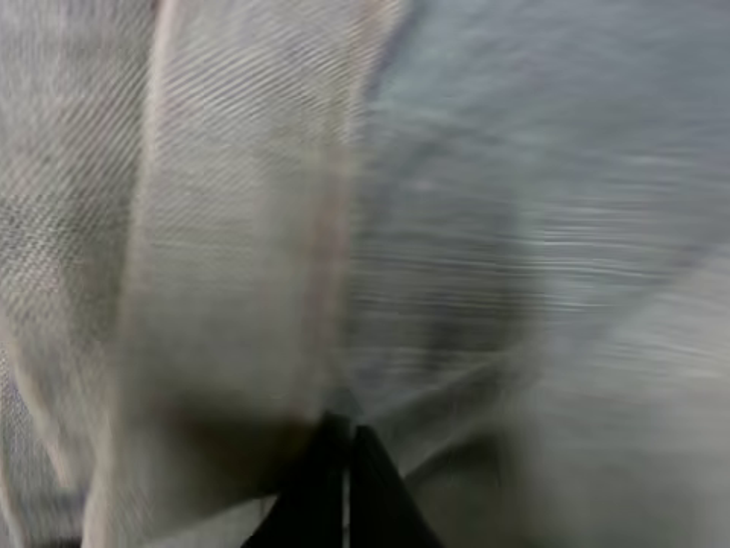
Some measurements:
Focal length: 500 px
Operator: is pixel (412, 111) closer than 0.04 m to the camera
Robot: no
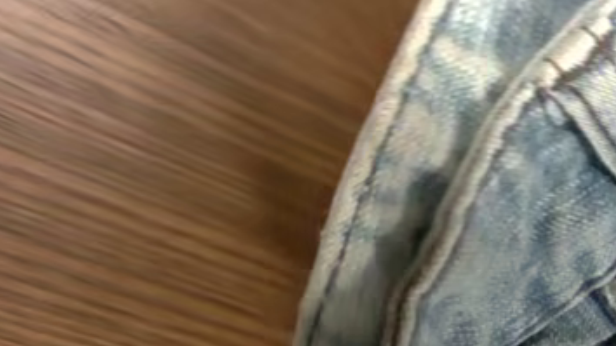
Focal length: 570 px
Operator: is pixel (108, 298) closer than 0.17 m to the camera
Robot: yes
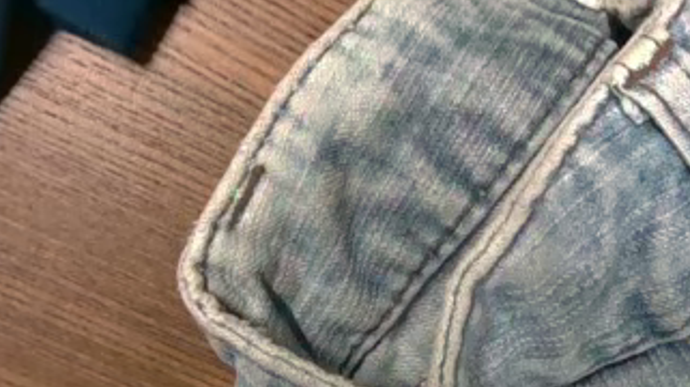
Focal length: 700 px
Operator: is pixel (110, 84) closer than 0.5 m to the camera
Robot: yes
